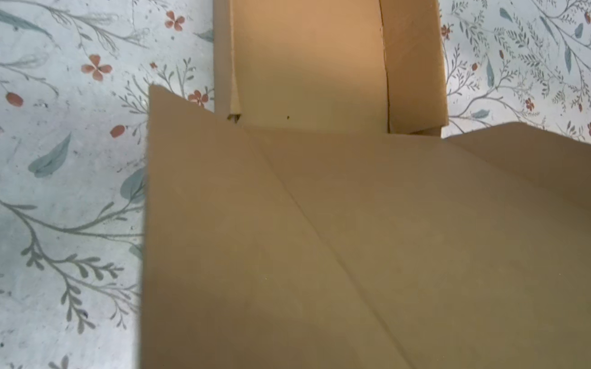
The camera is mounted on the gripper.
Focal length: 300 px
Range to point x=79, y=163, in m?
0.165m

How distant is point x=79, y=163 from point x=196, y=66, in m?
0.087m

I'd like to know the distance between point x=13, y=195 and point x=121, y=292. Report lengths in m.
0.072m

